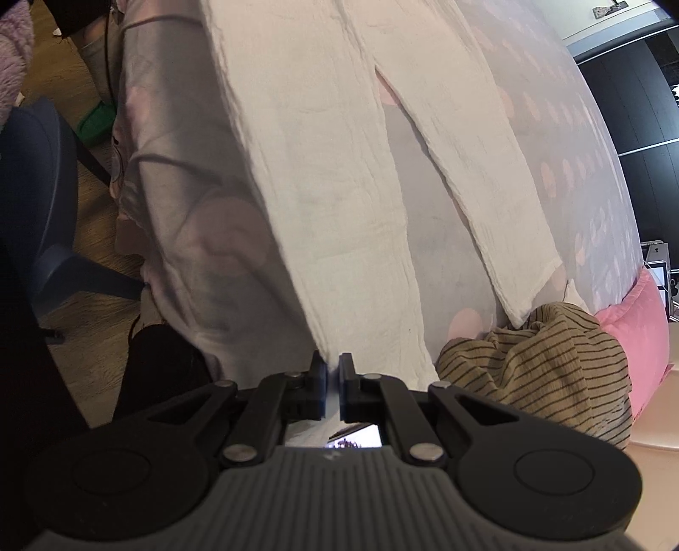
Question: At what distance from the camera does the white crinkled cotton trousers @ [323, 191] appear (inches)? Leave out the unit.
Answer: 10.9

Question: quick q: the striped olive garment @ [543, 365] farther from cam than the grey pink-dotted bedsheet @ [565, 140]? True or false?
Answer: false

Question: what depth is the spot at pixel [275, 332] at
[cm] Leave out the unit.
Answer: 25.6

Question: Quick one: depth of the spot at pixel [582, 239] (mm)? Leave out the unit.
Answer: 562

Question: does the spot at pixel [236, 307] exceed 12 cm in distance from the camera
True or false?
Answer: true

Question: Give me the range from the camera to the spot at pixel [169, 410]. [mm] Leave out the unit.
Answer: 69

